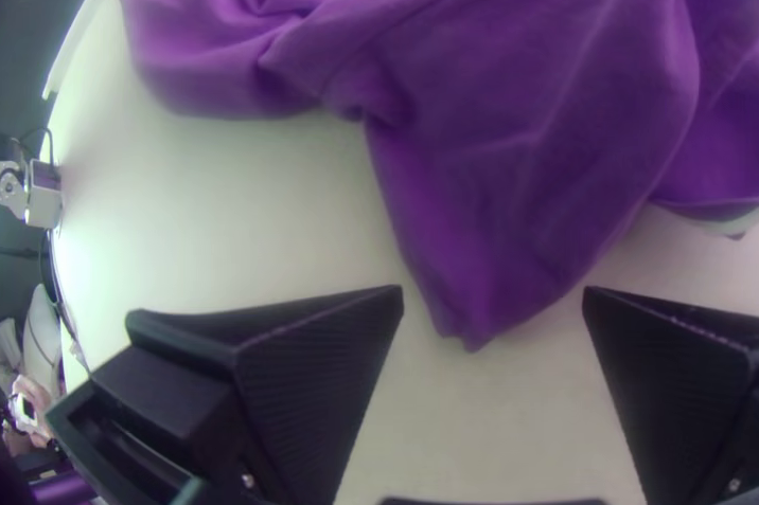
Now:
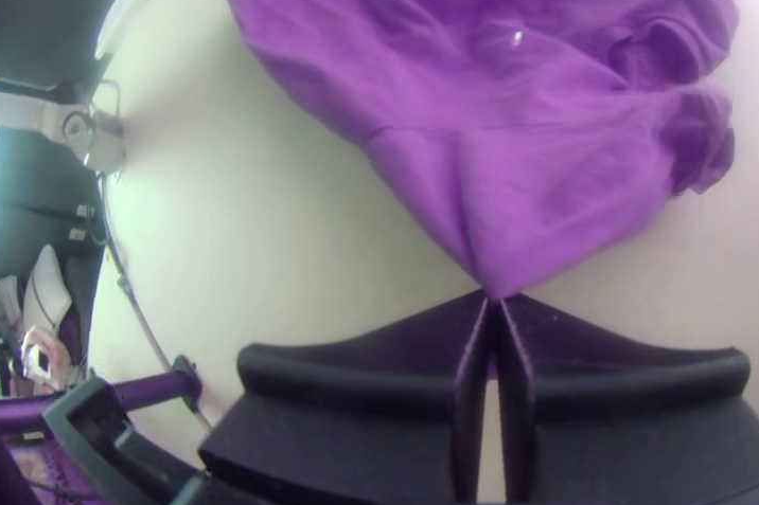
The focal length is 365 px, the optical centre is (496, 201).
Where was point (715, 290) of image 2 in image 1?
out of view
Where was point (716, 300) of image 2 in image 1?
out of view
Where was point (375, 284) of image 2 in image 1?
hidden
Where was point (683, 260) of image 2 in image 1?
hidden
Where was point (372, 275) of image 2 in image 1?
hidden
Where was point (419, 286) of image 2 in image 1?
hidden
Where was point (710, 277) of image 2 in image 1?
out of view
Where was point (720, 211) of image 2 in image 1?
out of view
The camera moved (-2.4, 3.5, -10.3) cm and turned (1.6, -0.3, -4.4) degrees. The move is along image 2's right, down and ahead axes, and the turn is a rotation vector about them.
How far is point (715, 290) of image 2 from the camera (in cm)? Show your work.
Match in image 1: out of view, so can't triangulate
Estimated depth ~ 21.9 cm
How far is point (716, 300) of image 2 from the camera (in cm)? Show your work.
Match in image 1: out of view, so can't triangulate
Estimated depth ~ 21.8 cm
